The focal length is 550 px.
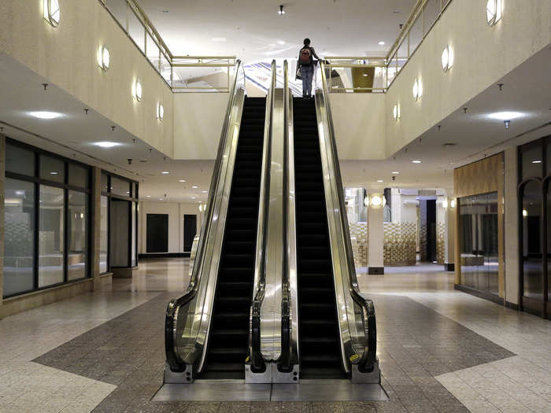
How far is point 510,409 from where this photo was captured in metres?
5.07

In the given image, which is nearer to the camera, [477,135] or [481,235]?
[477,135]

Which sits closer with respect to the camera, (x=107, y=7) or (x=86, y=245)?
(x=107, y=7)

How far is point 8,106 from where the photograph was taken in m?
8.16

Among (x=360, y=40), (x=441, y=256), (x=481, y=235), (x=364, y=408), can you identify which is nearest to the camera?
(x=364, y=408)

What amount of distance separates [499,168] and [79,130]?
29.9 ft

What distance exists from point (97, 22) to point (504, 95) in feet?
20.9

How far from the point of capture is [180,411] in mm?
5059

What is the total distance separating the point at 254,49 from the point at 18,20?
13688 mm

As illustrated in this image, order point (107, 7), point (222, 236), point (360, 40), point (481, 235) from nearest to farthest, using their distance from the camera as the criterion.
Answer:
point (222, 236) < point (107, 7) < point (481, 235) < point (360, 40)

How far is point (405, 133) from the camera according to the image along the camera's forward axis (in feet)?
40.0

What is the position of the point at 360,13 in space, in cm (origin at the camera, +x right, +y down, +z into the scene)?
(245, -559, 1599)

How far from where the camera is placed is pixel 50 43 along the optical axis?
279 inches

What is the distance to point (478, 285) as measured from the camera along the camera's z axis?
14.0m

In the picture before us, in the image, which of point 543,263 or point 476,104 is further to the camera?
point 543,263

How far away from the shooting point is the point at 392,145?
13.7 m

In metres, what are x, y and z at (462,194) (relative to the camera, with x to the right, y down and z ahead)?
(5.17, -0.33, 15.26)

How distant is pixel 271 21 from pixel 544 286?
35.1 ft

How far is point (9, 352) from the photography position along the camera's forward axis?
740 centimetres

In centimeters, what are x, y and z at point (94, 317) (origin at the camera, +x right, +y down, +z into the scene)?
(-338, 207, 1030)

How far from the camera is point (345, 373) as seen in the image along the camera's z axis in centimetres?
604

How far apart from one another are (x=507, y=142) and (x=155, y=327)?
786cm

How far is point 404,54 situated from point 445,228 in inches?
470
